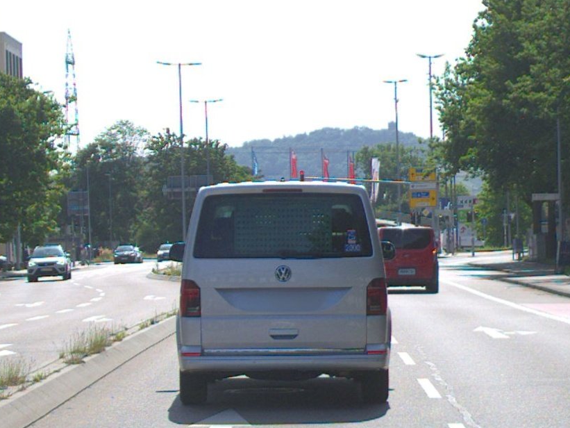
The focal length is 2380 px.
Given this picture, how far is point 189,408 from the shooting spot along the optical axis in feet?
66.5

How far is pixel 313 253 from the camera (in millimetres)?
19597

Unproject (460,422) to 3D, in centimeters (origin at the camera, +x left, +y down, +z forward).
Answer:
(-137, 162, 1847)

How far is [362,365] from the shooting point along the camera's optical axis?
768 inches

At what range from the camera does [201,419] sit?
19307mm

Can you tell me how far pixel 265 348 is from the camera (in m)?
19.6

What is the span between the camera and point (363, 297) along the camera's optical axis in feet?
64.4

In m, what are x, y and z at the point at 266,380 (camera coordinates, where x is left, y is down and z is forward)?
(0.16, 1.37, 19.71)

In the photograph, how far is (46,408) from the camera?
1912 centimetres

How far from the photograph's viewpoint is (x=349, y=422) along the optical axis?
60.9 feet

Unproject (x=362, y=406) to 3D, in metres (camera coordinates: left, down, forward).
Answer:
(-0.66, 1.63, 20.14)

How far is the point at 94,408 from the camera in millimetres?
20241
